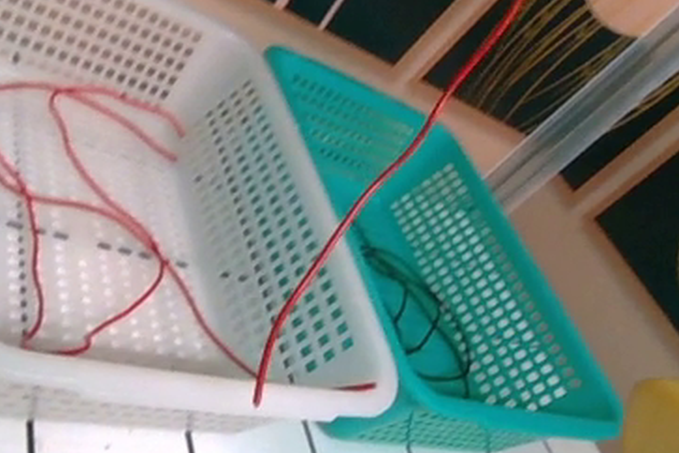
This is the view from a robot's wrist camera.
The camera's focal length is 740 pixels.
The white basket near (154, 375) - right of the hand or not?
No
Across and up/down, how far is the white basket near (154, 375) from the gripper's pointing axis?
Left by 4.1 cm, down by 15.5 cm
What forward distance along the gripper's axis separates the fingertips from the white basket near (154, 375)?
16.8 cm
